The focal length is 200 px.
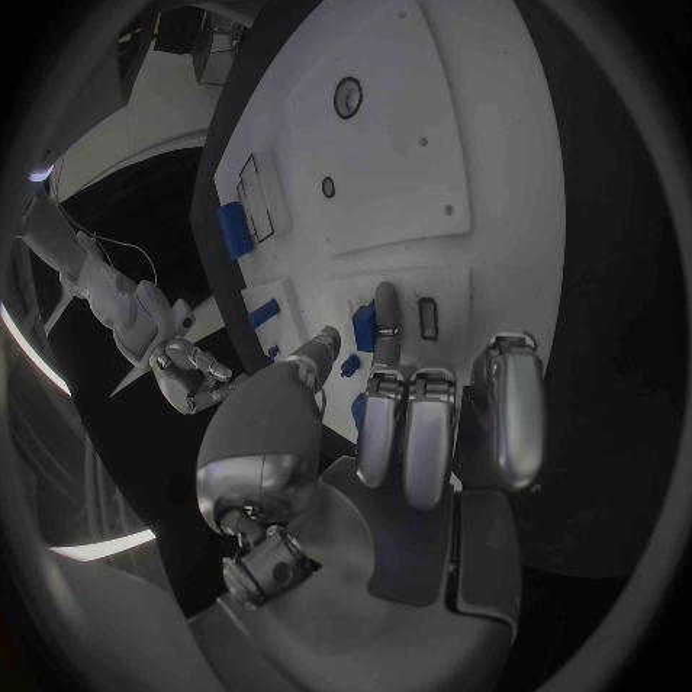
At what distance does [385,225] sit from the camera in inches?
4.18

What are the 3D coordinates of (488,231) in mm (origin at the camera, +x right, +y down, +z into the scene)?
(72, -47, 77)

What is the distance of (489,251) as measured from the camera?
0.265ft

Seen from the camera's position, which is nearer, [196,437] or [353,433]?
[353,433]

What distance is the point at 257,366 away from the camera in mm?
473

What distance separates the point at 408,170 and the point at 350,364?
13.7 centimetres

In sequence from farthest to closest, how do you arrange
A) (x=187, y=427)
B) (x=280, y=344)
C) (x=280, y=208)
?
(x=187, y=427) > (x=280, y=344) > (x=280, y=208)

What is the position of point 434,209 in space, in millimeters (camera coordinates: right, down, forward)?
(45, -56, 84)

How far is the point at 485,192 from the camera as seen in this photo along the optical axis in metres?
0.070

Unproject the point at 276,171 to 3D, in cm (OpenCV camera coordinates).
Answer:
(-6.7, -13.2, 15.1)

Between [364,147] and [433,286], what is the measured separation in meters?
0.077

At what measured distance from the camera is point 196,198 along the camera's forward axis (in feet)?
1.143

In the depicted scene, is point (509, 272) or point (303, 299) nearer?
point (509, 272)

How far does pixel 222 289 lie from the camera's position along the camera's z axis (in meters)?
0.438

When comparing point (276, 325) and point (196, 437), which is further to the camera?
point (196, 437)

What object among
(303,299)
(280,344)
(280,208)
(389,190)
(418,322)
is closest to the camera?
(389,190)

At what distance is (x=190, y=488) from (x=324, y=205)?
154.4 centimetres

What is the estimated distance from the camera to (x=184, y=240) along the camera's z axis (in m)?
1.061

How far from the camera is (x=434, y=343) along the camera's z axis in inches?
4.63

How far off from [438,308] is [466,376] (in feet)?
0.152

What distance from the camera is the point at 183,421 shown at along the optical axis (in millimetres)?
993

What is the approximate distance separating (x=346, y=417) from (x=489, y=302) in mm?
207

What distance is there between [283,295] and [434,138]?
0.185 metres
